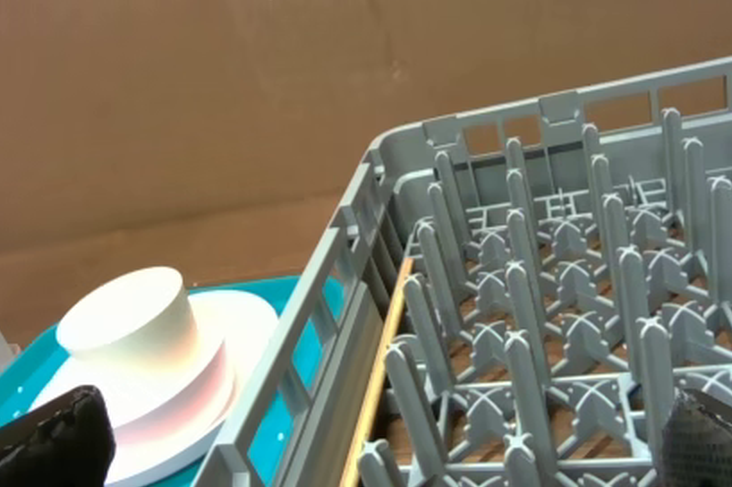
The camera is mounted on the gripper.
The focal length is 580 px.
Looking at this photo's reflection in a mirror, which side of the picture is the dish rack near (714, 251) on, left or right?
a) right
b) left
b)

If a marble started at the dish rack near (714, 251) and rolled straight toward the right edge of the photo, would it cross the photo's centre line?
a) yes
b) no
b)

